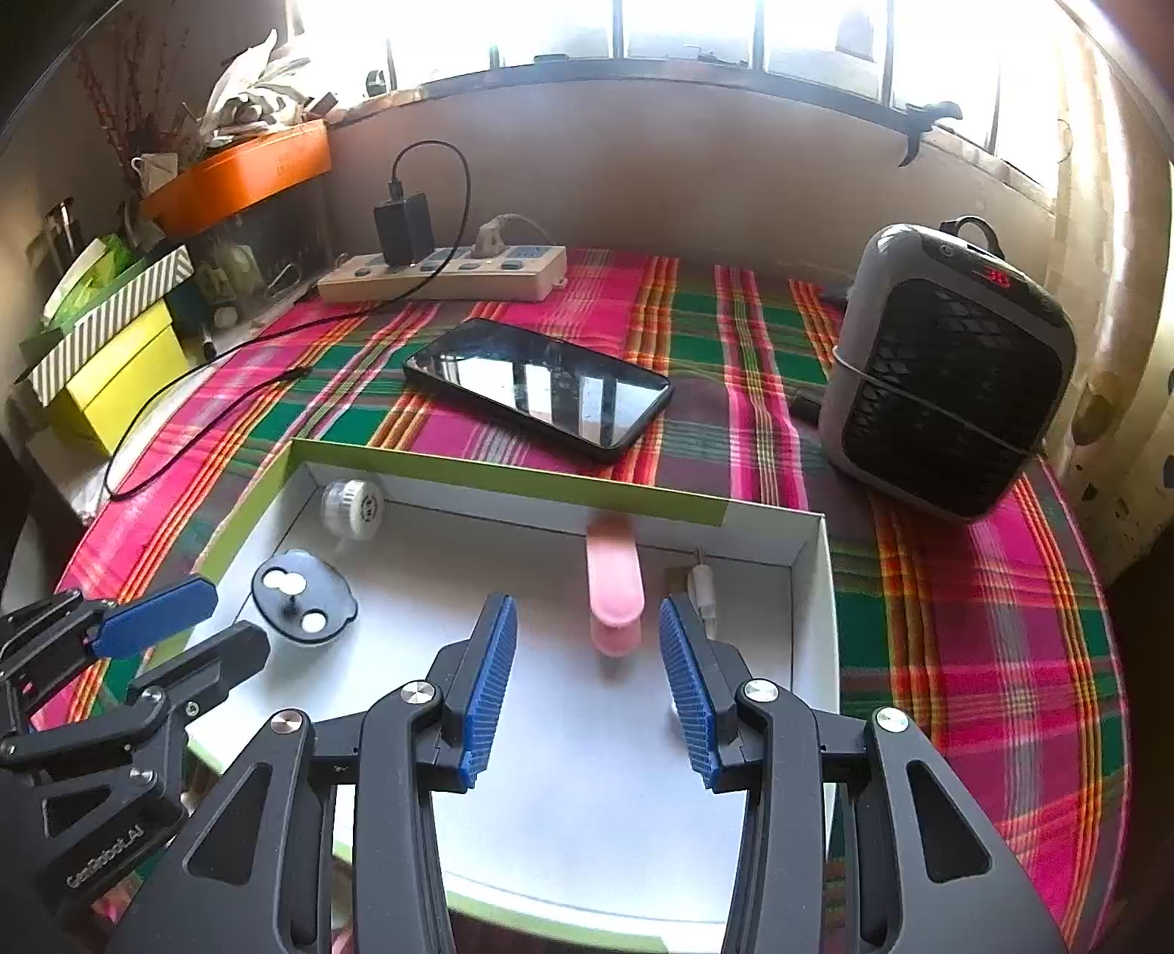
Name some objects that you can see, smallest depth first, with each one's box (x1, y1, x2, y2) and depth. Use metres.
white shallow box: [189, 441, 839, 951], 0.118 m
pink plastic object: [586, 518, 644, 657], 0.146 m
white plastic connector: [688, 553, 717, 639], 0.156 m
black oval plastic part: [252, 549, 358, 646], 0.159 m
white plastic knob: [321, 479, 384, 541], 0.174 m
black smartphone: [404, 318, 673, 462], 0.239 m
white power strip: [318, 245, 567, 302], 0.333 m
black power adapter: [373, 174, 436, 267], 0.342 m

